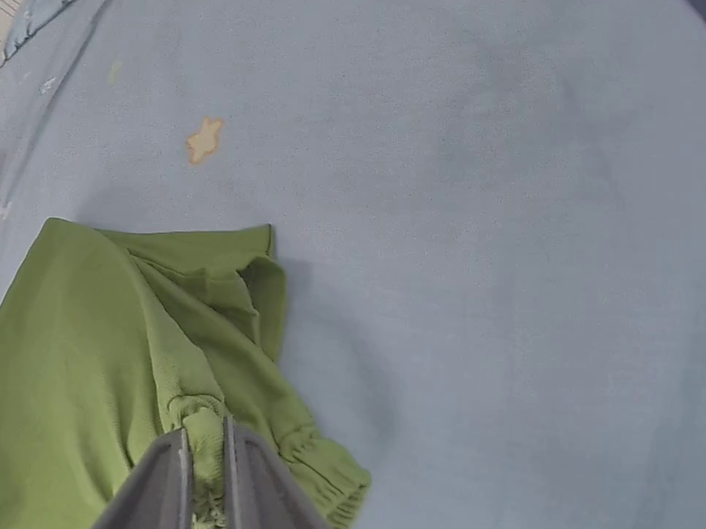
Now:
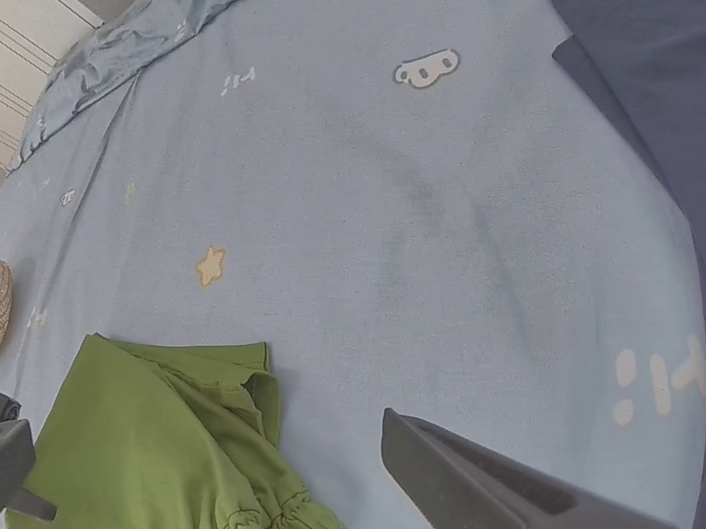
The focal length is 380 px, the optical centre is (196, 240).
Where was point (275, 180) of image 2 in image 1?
[293, 41]
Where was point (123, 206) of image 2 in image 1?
[106, 85]
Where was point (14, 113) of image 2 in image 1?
[1, 12]
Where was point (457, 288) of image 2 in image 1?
[536, 167]
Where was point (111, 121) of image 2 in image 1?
[103, 4]
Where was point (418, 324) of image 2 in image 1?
[485, 209]
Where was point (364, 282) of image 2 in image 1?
[410, 153]
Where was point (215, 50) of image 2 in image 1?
out of view
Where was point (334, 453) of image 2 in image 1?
[357, 375]
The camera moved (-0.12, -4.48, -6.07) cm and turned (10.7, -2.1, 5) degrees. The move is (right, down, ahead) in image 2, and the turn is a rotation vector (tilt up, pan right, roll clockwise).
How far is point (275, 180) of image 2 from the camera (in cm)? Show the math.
In image 1: (293, 41)
Lens distortion: too large to triangulate
Depth by eye ≈ 31.9 cm
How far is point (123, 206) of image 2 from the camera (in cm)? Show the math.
In image 1: (106, 85)
Lens distortion: too large to triangulate
Depth by eye ≈ 50.3 cm
